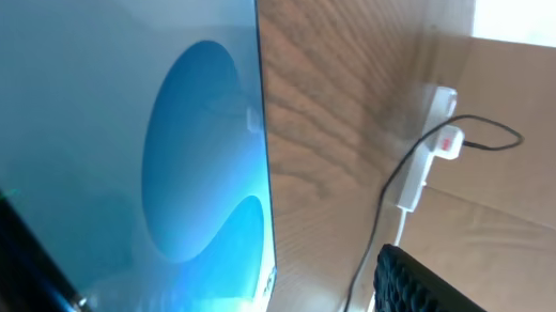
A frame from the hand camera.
(1) From where the camera stands, is the screen near <140, 142> or the spot at <505, 36> closer?
Solution: The screen near <140, 142>
(2) Do you think the spot at <530, 79> or the spot at <327, 12> is closer to the camera?
Solution: The spot at <327, 12>
(3) is the spot at <520, 199> closer than 64cm to the camera
Return a boolean.
Solution: False
(4) The spot at <310, 11> or the spot at <165, 181>, farther from camera?
Solution: The spot at <310, 11>
(5) Is the spot at <473, 269> more distant from the camera than 50cm? Return a boolean.
Solution: True
(6) Distance from the spot at <520, 199> to the screen near <140, 142>? Report lengths in centimetres.
Solution: About 98.1cm
